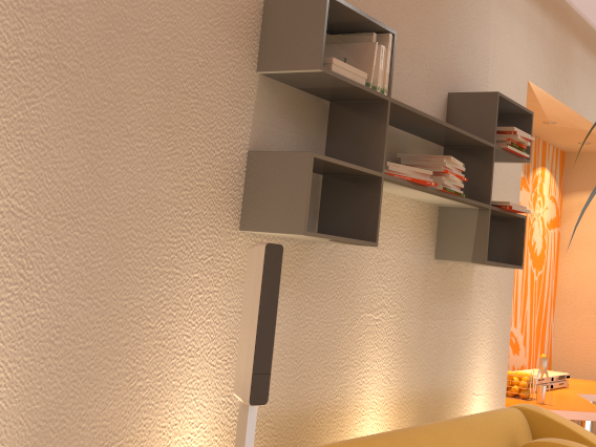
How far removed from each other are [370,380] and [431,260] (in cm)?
71

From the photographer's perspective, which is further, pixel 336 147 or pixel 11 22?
pixel 336 147

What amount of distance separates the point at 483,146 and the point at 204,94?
1748 millimetres

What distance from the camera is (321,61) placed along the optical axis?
2.94 meters

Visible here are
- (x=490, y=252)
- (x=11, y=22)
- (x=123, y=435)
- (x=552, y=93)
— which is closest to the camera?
(x=11, y=22)

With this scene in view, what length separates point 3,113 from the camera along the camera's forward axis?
7.38 ft

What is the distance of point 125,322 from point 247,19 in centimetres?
106

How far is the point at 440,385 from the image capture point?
442 centimetres

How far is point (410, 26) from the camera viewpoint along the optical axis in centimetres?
399

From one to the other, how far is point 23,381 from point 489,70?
10.3ft

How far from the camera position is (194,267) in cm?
287

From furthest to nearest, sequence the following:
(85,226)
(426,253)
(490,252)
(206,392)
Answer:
(490,252) > (426,253) > (206,392) > (85,226)

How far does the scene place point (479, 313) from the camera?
4.78m

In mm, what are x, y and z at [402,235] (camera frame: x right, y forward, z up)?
(452, 4021, -51)

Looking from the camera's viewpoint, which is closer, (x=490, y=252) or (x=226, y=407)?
(x=226, y=407)

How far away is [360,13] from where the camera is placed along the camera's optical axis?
313cm

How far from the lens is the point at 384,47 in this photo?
3.30m

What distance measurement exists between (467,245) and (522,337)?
3.09 m

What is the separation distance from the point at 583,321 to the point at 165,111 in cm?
568

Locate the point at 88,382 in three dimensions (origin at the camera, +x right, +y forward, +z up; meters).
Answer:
(-0.56, 2.54, -0.42)

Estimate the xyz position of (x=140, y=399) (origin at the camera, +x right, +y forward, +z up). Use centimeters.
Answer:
(-45, 271, -50)

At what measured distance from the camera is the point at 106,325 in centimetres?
258

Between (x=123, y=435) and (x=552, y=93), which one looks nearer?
(x=123, y=435)
